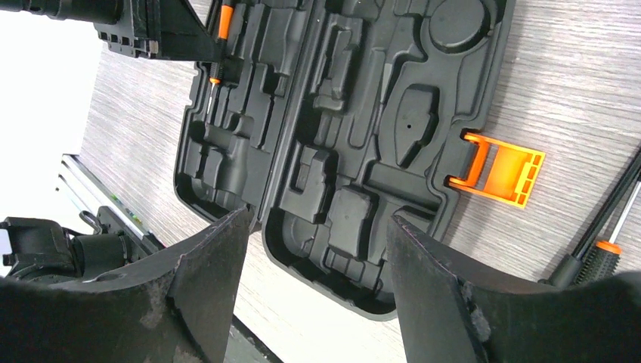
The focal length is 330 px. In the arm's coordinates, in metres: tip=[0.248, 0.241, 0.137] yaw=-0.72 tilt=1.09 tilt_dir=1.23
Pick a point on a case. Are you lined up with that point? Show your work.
Case: at (321, 140)
Going straight down, the gripper lands at: (410, 216)
Gap right in the image: about -0.074 m
Gap up in the image: about 0.066 m
Image right, in the arm's axes = (cos(yaw), sin(yaw)) = (cos(-0.72), sin(-0.72)) = (0.752, -0.659)
Image up, in the arm's axes = (-sin(yaw), cos(yaw)) = (0.659, 0.752)
Move = gap right * image right + gap up * image up = -0.074 * (0.752, -0.659) + 0.066 * (0.659, 0.752) = (-0.012, 0.098) m
New position = tip + move = (0.248, 0.241) + (-0.012, 0.098) = (0.236, 0.339) m
Distance to move = sqrt((-0.012)^2 + 0.098^2) = 0.099 m
Lined up (within 0.02 m)? 0.099 >= 0.02, so no
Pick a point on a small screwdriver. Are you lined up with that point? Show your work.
Small screwdriver: at (599, 264)
Going straight down, the gripper lands at: (410, 216)
Gap right in the image: about 0.110 m
Gap up in the image: about -0.024 m
Image right, in the arm's axes = (cos(yaw), sin(yaw)) = (cos(-0.72), sin(-0.72)) = (0.752, -0.659)
Image up, in the arm's axes = (-sin(yaw), cos(yaw)) = (0.659, 0.752)
Move = gap right * image right + gap up * image up = 0.110 * (0.752, -0.659) + (-0.024) * (0.659, 0.752) = (0.067, -0.091) m
New position = tip + move = (0.248, 0.241) + (0.067, -0.091) = (0.315, 0.150) m
Distance to move = sqrt(0.067^2 + (-0.091)^2) = 0.113 m
Lined up (within 0.02 m)? 0.113 >= 0.02, so no
